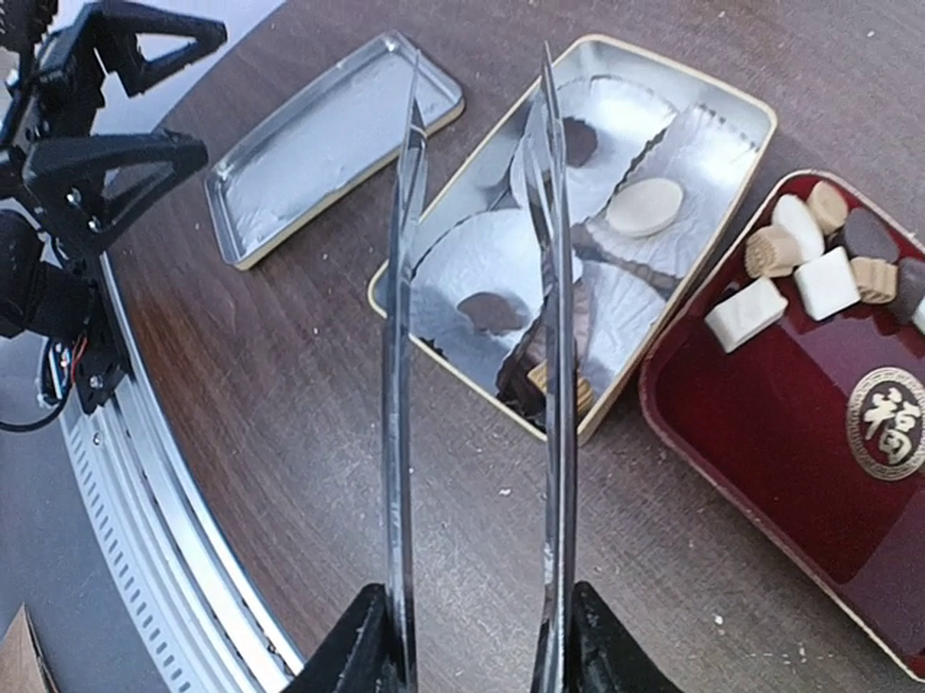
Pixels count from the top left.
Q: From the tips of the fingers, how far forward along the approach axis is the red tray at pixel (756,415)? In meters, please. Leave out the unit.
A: 0.107
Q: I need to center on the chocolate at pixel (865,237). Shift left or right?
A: right
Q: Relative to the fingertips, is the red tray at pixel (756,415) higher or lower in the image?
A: higher
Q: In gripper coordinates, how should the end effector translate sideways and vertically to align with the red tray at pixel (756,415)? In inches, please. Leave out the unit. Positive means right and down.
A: 5.1, 0.9
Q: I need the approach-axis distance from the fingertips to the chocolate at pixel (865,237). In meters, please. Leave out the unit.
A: 0.127
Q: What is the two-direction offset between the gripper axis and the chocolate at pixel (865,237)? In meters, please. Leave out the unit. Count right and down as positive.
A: 0.193, -0.061
